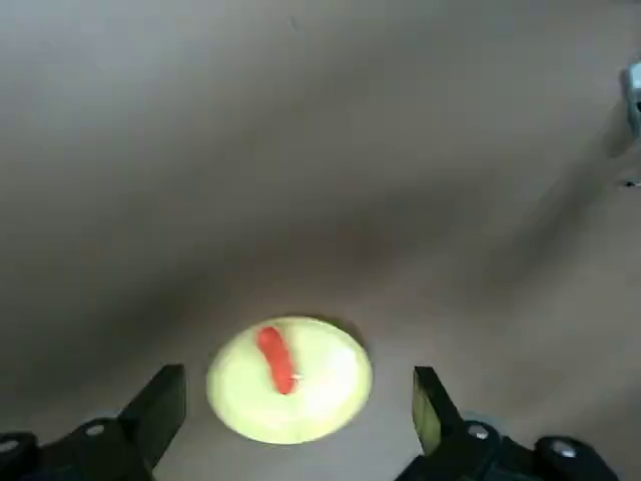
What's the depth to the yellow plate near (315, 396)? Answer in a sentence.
I'd say 47.6cm.
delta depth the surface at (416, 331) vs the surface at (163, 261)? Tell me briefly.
Estimated 7.5cm.
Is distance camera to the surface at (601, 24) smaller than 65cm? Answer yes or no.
yes
